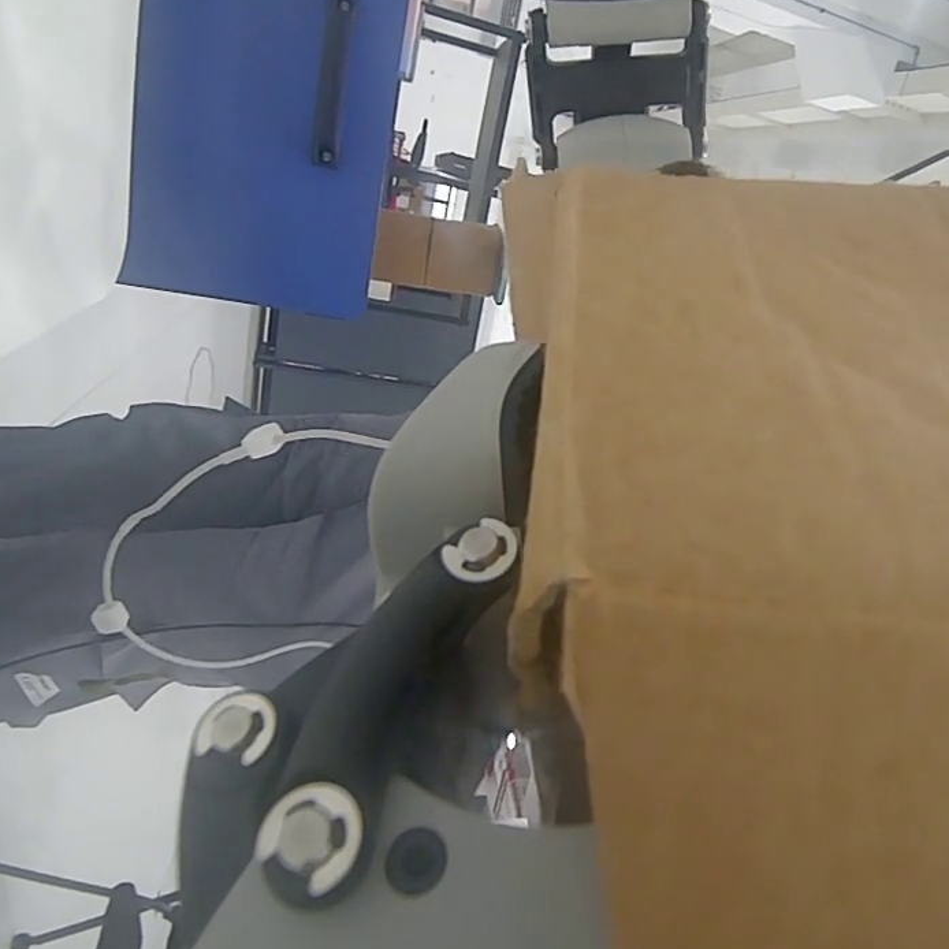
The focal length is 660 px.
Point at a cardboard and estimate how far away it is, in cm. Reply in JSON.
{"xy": [453, 256], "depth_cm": 77.1}
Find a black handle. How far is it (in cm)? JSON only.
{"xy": [343, 4], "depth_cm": 52.3}
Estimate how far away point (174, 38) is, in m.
0.484
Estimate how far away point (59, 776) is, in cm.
197.4
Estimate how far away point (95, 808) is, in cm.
223.9
